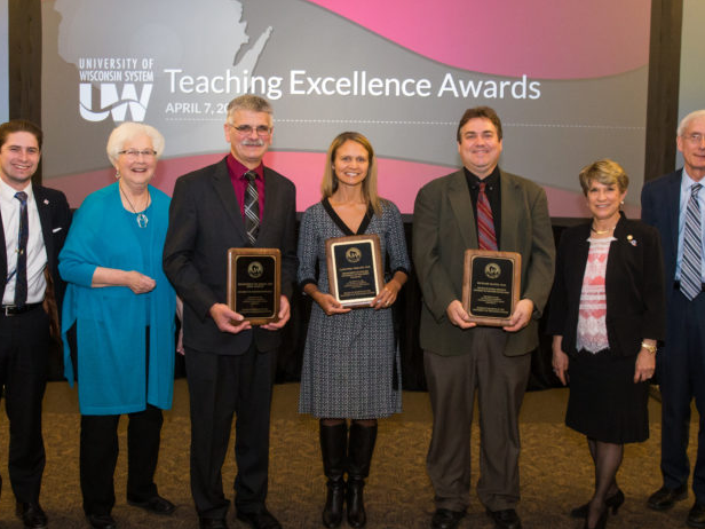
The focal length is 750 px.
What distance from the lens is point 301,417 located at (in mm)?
5215

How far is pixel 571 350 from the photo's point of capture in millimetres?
3242

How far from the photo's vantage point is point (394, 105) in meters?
5.72

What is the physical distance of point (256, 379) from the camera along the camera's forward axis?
10.5ft

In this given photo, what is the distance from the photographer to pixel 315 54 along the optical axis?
5664 millimetres

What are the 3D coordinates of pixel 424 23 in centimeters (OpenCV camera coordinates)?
(54, -184, 570)

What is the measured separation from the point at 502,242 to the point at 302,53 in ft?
9.91

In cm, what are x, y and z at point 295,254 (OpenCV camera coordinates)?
(-25, -4, 332)

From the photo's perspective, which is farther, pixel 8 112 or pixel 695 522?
pixel 8 112

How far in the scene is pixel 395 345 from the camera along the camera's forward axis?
131 inches

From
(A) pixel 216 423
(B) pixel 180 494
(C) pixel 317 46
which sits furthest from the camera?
(C) pixel 317 46

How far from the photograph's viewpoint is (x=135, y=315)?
125 inches

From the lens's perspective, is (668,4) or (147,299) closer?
(147,299)

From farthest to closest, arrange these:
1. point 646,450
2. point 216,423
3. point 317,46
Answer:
point 317,46 → point 646,450 → point 216,423

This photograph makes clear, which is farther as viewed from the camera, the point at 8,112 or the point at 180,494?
the point at 8,112

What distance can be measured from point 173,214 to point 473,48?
3481 millimetres

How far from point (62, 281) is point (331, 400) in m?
1.30

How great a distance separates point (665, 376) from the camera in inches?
144

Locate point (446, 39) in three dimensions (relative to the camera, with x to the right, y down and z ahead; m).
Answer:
(0.72, -1.72, 5.72)

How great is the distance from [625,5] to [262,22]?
2.76 metres

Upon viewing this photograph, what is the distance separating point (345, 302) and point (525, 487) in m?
1.62

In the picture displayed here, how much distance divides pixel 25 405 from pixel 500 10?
4390 millimetres

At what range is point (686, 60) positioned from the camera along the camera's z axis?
19.1 ft
